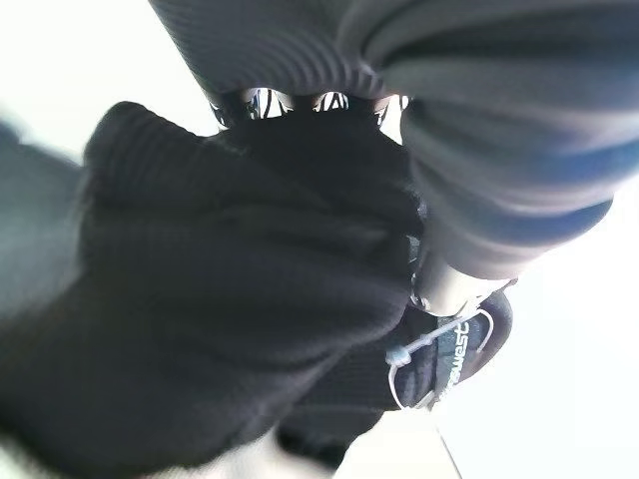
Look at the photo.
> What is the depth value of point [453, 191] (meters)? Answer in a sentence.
The distance from the camera to point [453, 191] is 0.072 m.
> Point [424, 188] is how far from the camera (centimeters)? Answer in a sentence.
The distance from the camera to point [424, 188] is 7.9 cm.
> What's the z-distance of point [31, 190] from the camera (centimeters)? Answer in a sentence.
Relative to the camera, point [31, 190] sits at a depth of 10.8 cm.
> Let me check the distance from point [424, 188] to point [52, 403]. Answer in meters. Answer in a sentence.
From point [424, 188] to point [52, 403] it is 0.111 m.
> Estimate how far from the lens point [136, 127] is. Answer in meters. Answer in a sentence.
The distance between the lens and point [136, 127] is 0.082 m.
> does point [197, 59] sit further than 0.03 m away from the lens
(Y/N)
Y
